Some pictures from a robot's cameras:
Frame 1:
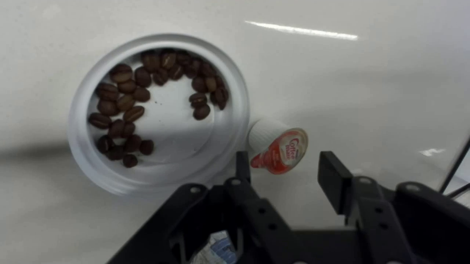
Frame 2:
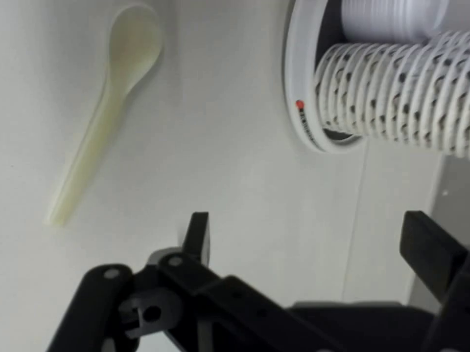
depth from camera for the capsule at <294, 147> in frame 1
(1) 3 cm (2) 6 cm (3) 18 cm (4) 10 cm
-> 3
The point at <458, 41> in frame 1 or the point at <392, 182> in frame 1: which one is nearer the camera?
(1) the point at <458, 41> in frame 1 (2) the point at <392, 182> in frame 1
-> 1
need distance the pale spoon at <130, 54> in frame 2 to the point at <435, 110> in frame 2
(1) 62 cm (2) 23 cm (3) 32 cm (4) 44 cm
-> 2
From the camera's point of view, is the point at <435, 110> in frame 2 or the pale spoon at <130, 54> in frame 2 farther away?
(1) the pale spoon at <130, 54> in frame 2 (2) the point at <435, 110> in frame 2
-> 2
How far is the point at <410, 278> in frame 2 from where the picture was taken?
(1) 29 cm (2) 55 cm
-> 2
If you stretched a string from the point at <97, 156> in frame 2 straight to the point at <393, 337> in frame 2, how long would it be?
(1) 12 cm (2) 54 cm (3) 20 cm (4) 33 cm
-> 3
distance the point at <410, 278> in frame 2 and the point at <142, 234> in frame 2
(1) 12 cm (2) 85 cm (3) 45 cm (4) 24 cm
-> 3
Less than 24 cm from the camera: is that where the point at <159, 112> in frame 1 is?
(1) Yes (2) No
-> 1
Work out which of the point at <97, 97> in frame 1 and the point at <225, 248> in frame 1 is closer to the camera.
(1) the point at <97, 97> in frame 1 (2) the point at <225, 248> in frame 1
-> 1
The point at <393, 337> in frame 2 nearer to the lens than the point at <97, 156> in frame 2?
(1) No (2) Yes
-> 2
